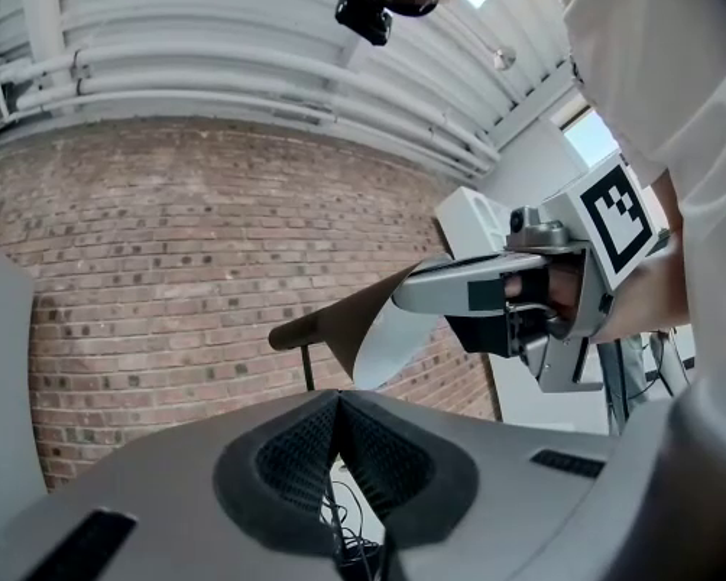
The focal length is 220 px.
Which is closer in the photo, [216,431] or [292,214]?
[216,431]

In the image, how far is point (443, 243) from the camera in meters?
1.56

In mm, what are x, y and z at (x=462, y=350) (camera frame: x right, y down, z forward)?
(601, 362, 1267)

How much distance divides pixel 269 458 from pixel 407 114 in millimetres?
2080

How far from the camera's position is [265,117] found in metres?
1.07

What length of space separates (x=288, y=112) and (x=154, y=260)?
1.20 meters

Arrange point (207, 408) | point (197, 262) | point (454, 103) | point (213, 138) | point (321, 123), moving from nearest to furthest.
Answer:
point (207, 408)
point (197, 262)
point (213, 138)
point (321, 123)
point (454, 103)

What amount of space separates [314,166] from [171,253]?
3.004 feet

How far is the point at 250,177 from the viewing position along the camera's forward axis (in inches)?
35.87

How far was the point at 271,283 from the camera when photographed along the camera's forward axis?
0.80m

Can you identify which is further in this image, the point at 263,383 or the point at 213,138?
the point at 213,138

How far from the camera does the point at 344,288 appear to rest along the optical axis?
977 millimetres

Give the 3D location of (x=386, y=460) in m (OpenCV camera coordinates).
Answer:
(0.011, 0.065, 0.073)

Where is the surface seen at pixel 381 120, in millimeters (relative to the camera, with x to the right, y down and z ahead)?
(169, -1275, 1395)

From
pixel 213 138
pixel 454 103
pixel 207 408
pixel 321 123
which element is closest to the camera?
pixel 207 408

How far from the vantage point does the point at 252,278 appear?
769 millimetres

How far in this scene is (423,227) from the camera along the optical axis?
1.49 meters

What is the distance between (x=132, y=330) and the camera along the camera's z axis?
0.48m

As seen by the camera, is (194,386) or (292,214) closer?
(194,386)

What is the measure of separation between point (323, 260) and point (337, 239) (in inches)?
6.30

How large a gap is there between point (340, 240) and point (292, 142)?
75.3 cm

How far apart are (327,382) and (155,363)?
0.61 m

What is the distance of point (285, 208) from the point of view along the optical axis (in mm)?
955
